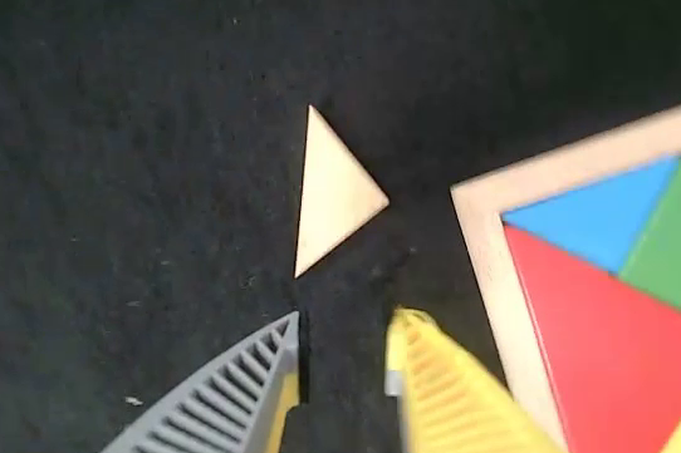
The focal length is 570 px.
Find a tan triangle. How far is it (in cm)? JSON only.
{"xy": [342, 197], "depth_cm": 15.8}
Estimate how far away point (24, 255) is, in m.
0.177
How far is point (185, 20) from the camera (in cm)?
16.2
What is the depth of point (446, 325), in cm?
16.7
